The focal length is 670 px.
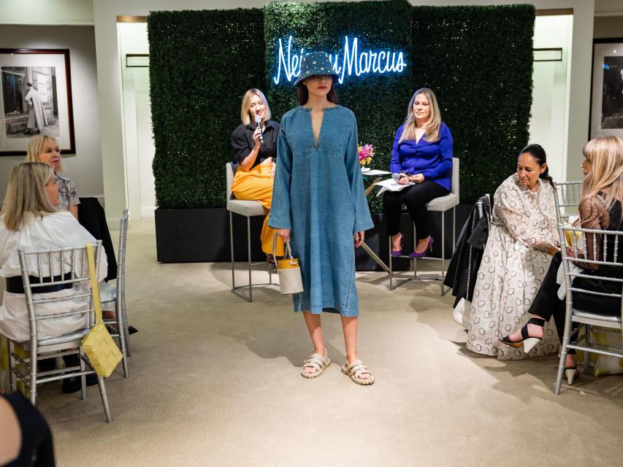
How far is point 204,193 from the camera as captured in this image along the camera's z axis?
6711 millimetres

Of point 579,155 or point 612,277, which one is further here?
point 579,155

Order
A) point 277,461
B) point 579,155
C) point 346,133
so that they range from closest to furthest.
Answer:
point 277,461, point 346,133, point 579,155

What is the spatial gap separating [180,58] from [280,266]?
364 cm

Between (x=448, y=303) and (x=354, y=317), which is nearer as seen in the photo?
(x=354, y=317)

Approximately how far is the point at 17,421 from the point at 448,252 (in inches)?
241

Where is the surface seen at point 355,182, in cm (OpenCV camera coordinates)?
(23, -28, 358)

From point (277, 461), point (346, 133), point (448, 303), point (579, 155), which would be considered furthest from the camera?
point (579, 155)

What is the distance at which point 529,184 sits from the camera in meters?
3.85

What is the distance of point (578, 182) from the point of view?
471cm

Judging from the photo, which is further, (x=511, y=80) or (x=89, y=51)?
(x=89, y=51)

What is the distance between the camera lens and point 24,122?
9641mm

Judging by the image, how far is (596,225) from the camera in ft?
10.7

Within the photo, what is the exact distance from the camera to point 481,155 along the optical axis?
6.62m

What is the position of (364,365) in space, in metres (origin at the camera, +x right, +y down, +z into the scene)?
(0.29, 0.73, 3.71)

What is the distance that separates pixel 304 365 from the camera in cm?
376

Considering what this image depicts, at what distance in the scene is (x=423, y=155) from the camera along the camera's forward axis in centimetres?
568

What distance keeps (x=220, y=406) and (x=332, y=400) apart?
1.86 ft

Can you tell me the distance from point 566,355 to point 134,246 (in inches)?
211

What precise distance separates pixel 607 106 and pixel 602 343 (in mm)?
7062

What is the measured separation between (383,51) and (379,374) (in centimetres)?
352

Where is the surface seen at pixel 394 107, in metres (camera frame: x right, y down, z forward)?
(0.78, -1.18, 6.30)

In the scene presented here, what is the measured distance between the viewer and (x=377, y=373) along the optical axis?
3.77 metres
